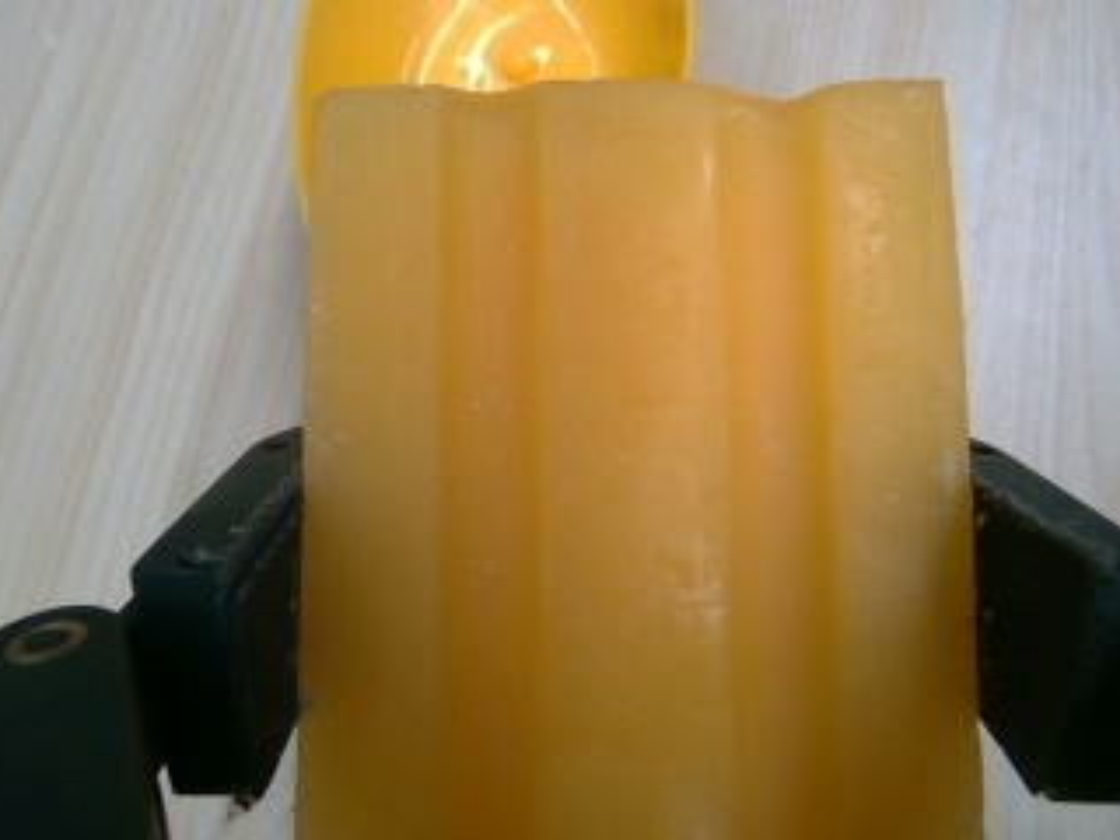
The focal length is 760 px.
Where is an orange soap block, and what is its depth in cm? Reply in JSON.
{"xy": [638, 488], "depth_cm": 7.3}
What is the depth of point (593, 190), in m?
0.075
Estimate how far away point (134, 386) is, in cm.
20.4
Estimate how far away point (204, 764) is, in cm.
6.9
